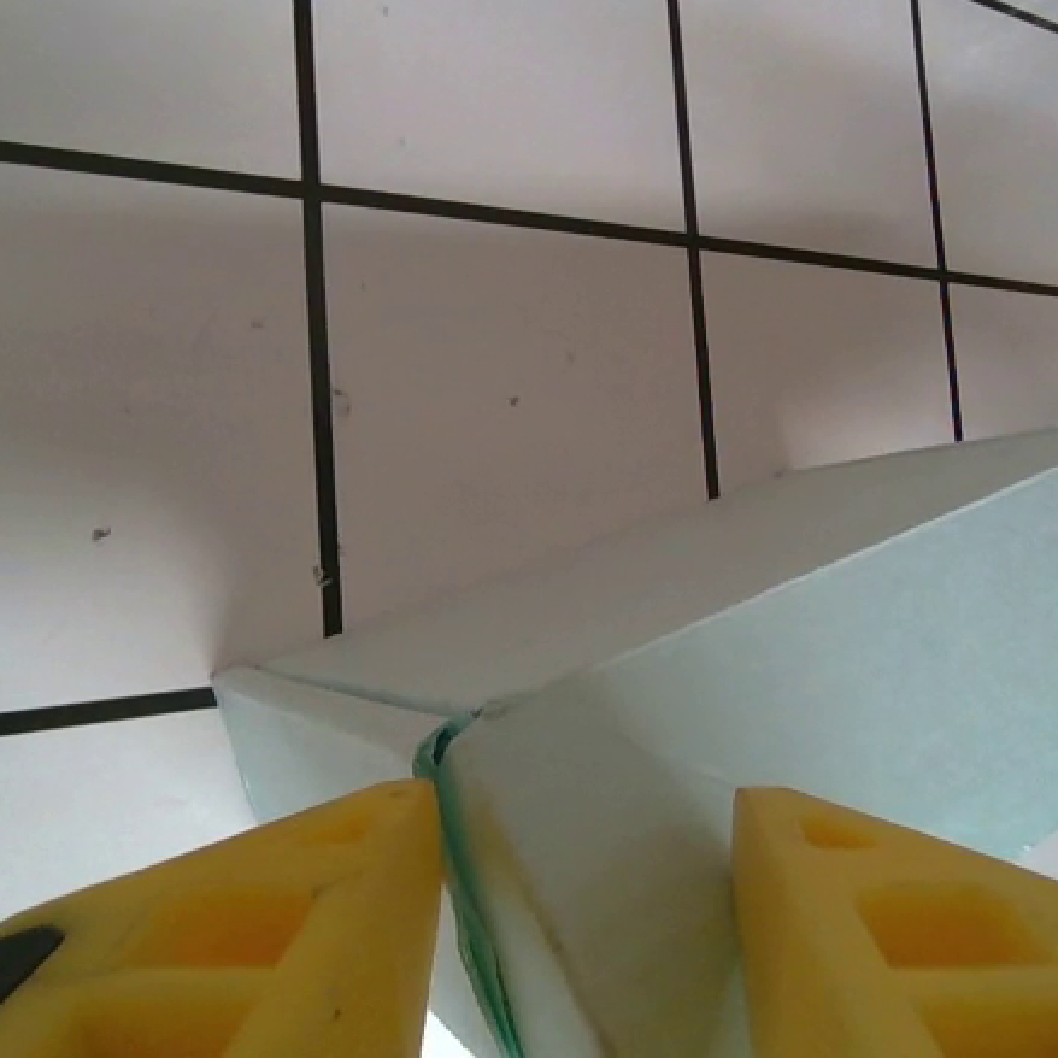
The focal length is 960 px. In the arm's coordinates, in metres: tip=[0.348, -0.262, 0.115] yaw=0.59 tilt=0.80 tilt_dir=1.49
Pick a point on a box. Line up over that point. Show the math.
Box: pixel (938, 625)
Spot straight below the gripper: (583, 832)
Offset right in the picture ≈ 0.054 m
Offset up in the picture ≈ 0.019 m
Picture right, in the arm's axes = (cos(yaw), sin(yaw)) = (cos(0.59), sin(0.59)) = (0.831, 0.556)
Picture up, in the arm's axes = (-sin(yaw), cos(yaw)) = (-0.556, 0.831)
Move = offset right · picture right + offset up · picture up = 0.054 · (0.831, 0.556) + 0.019 · (-0.556, 0.831) = (0.034, 0.046) m
New position = tip + move = (0.348, -0.262) + (0.034, 0.046) = (0.382, -0.216) m
Length of the move = √(0.034² + 0.046²) = 0.057 m
Lined up before the move (within 0.02 m)? 0.057 ≥ 0.02, so no
